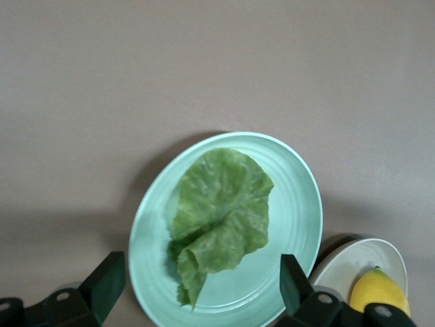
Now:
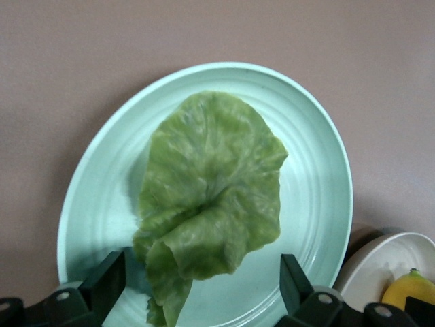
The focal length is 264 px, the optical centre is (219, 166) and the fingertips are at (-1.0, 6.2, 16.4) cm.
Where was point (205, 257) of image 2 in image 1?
[215, 258]
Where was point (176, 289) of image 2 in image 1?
[197, 278]
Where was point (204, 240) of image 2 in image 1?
[215, 247]
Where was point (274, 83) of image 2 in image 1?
[263, 140]
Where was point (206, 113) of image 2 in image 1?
[216, 162]
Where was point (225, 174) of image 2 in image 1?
[229, 202]
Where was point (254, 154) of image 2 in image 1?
[249, 187]
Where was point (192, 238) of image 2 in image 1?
[207, 246]
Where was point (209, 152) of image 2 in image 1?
[217, 188]
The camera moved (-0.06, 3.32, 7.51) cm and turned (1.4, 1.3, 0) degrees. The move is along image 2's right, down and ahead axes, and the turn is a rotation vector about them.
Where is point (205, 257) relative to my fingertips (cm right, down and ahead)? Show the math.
Same point in image 1: (215, 258)
Lens distortion: small
Corrected for the turn = (215, 258) rotated by (-1.4, -1.3, 0) degrees = (209, 265)
Shift in y = 265 - 257 = 8 px, too small to triangulate
Depth by eye ≈ 15.0 cm
Right of the camera = (x - centre x) * depth / focal length = (205 - 219) * 15.0 / 264 = -0.8 cm
Down from the camera = (y - centre y) * depth / focal length = (257 - 166) * 15.0 / 264 = 5.2 cm
From the fingertips = (right, down, depth) - fingertips = (-0.8, 5.2, 15.0) - (-1.0, 6.2, 16.4) = (0.2, -1.0, -1.4) cm
Between the fingers? maybe
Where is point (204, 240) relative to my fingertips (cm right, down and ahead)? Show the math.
Same point in image 1: (215, 247)
Lens distortion: small
Corrected for the turn = (215, 247) rotated by (-1.4, -1.3, 0) degrees = (209, 254)
Shift in y = 254 - 240 = 14 px
Pixels from centre = 254 - 166 = 88 px
Depth = (focal length * move down - pixels from centre * move ahead) / shift = (264 * 3.32 - 88 * 7.51) / 14 = (876.48 - 660.88) / 14 = 215.6 / 14 = 15.4 cm
Right of the camera = (x - centre x) * depth / focal length = (204 - 219) * 15.4 / 264 = -0.9 cm
Down from the camera = (y - centre y) * depth / focal length = (240 - 166) * 15.4 / 264 = 4.3 cm
From the fingertips = (right, down, depth) - fingertips = (-0.9, 4.3, 15.4) - (-1.0, 6.2, 16.4) = (0.1, -1.9, -1.0) cm
Between the fingers? no
